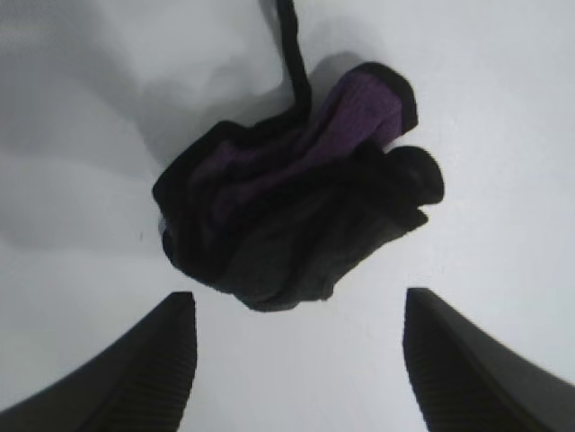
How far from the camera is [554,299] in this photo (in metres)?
0.205

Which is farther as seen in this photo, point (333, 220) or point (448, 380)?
point (333, 220)

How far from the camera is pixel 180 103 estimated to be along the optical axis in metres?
0.179

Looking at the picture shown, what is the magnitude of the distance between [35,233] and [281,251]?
0.391 ft

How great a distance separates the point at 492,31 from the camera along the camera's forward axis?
0.529 feet

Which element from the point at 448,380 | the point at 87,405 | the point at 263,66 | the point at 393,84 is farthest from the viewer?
the point at 263,66

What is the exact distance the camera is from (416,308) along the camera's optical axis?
10.9 centimetres

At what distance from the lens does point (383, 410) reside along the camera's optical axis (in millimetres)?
230

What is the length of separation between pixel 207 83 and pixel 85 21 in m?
0.048

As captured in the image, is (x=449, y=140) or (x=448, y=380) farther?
(x=449, y=140)

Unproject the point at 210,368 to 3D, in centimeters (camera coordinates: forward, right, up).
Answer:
(22.0, -3.8, -7.7)

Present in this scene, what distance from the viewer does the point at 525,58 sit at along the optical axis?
6.47 inches

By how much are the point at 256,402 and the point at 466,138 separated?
0.155 m

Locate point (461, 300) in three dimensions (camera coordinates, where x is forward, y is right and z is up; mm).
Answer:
(202, 74, -41)

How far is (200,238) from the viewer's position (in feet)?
0.503

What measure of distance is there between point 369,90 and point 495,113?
0.199 feet

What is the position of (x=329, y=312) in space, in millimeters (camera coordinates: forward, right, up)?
(214, 18, -49)

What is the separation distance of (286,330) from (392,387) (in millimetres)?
61

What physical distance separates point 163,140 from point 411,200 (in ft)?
0.334

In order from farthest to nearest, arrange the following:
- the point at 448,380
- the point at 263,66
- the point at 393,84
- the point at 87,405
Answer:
1. the point at 263,66
2. the point at 393,84
3. the point at 448,380
4. the point at 87,405

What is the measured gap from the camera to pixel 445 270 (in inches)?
7.70

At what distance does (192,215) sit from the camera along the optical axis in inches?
6.12

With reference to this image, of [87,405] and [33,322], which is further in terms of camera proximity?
[33,322]
